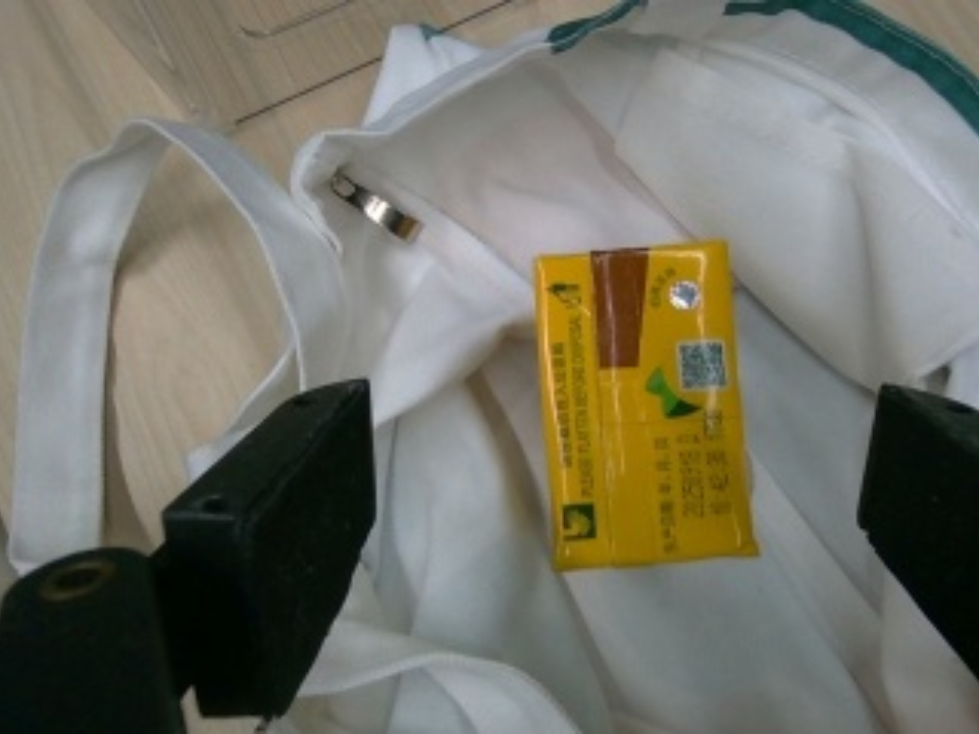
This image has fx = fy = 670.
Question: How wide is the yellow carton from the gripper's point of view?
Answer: 3.8 centimetres.

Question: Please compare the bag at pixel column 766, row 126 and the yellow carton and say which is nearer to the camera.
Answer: The yellow carton.

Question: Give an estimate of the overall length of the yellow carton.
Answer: 6.1 centimetres.

